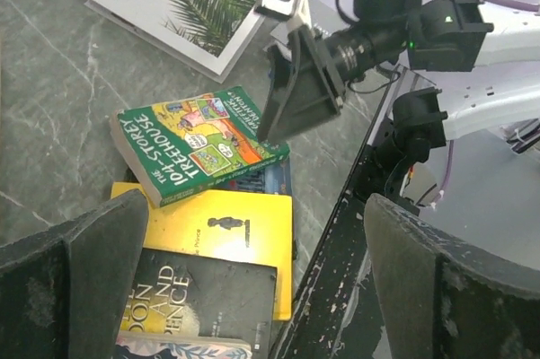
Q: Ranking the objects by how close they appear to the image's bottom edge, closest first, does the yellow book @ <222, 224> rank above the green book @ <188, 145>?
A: yes
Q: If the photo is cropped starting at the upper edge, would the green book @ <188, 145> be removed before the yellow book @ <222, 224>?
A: yes
